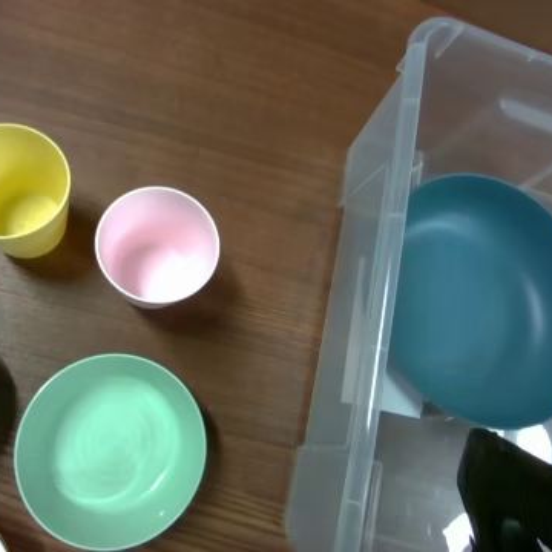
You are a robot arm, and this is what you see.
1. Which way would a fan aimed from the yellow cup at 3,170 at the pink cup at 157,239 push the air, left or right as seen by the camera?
Right.
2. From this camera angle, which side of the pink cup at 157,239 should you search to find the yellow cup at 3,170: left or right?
Left.
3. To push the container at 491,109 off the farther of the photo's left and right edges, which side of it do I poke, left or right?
Right.
